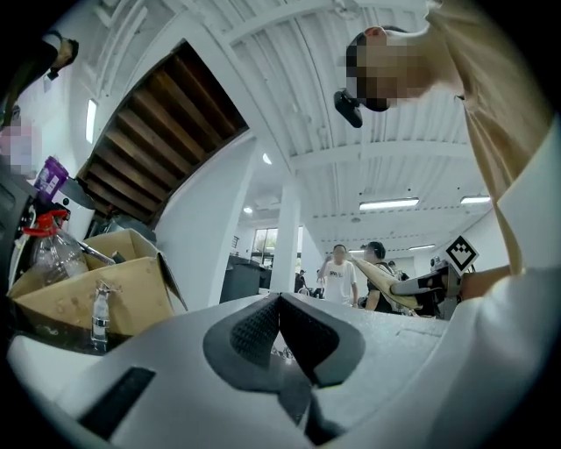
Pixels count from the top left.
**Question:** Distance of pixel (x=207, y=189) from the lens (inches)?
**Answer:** Approximately 55.1 in

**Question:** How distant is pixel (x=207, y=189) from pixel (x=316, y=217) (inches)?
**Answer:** Approximately 112.5 in

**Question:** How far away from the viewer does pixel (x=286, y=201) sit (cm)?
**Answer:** Approximately 202.5 cm

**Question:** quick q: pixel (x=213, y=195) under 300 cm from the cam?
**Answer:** Yes

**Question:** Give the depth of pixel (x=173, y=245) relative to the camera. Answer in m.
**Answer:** Approximately 1.221 m

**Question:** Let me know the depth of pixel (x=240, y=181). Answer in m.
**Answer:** Approximately 1.170 m

